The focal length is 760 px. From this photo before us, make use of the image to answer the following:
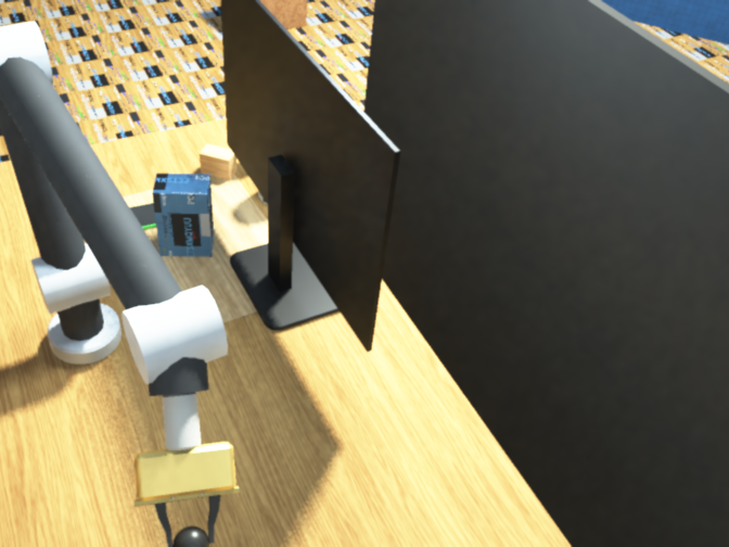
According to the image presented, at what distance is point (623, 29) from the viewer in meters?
1.174

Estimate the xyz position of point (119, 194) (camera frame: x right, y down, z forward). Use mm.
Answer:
(-315, -101, 967)

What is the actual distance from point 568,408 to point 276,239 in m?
0.689

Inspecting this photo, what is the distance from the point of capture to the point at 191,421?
888 mm

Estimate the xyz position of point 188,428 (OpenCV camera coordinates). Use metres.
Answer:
(-0.207, 0.181, 0.884)

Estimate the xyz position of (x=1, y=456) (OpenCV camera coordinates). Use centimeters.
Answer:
(-55.4, 27.9, 113.6)

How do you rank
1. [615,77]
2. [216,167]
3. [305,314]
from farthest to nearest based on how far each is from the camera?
[216,167]
[305,314]
[615,77]

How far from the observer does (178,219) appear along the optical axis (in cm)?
141.9

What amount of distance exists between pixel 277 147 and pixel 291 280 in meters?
0.261

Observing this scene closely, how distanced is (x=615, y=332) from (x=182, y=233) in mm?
813

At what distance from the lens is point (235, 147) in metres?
1.507

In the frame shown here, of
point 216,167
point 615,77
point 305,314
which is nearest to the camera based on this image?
point 615,77

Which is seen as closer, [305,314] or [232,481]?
[232,481]

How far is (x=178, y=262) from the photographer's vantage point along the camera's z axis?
147.3cm

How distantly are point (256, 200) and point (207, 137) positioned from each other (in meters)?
0.263

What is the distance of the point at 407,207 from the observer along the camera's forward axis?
6.458 ft

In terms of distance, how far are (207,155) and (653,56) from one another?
3.006 ft

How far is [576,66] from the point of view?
1.284 meters

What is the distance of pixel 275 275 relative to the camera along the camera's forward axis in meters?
1.420

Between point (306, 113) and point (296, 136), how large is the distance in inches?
2.67

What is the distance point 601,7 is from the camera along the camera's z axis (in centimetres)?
120.8

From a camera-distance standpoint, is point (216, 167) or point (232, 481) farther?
point (216, 167)
